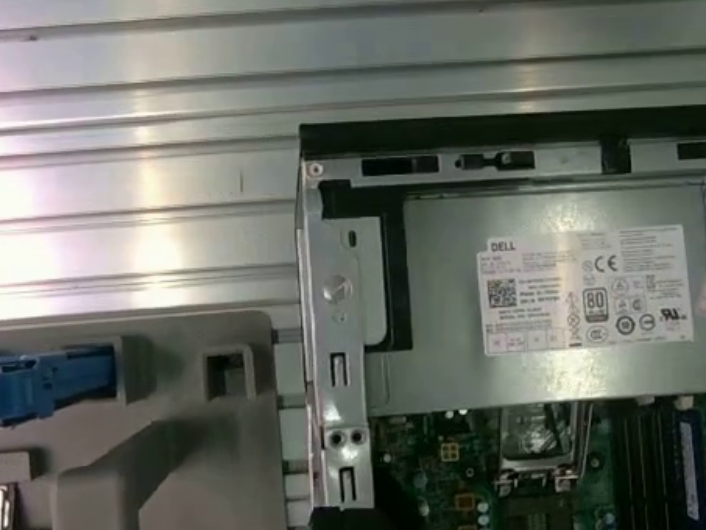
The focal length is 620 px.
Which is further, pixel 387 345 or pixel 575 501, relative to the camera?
pixel 575 501

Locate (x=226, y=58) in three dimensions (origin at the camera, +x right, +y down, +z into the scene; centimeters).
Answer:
(-7.9, -12.9, 38.8)

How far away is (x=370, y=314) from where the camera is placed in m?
0.209

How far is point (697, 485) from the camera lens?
34.8cm

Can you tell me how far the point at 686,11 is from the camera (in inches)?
16.63

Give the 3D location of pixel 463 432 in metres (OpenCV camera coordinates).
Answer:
(0.063, 0.097, 0.357)

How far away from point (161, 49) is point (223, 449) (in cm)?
25.0

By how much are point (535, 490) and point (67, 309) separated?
0.298 meters

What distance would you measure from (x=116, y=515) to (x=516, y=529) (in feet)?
0.781

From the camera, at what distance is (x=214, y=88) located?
0.386m

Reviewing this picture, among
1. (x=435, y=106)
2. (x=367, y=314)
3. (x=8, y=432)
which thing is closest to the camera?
(x=367, y=314)

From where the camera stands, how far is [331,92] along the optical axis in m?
0.393

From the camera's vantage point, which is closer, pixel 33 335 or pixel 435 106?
pixel 33 335

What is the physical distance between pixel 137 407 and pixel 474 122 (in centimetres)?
25.4

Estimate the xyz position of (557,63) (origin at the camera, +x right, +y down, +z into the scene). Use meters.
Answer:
(0.129, -0.128, 0.410)

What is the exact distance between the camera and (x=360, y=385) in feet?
0.675

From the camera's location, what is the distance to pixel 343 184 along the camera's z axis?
0.703 feet

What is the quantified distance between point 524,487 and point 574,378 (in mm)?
161

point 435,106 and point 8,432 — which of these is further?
point 435,106

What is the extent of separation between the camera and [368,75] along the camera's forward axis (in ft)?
1.301

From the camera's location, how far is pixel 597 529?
0.364 m

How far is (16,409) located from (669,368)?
23.5 cm

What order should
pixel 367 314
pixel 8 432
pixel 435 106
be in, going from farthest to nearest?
pixel 435 106 → pixel 8 432 → pixel 367 314
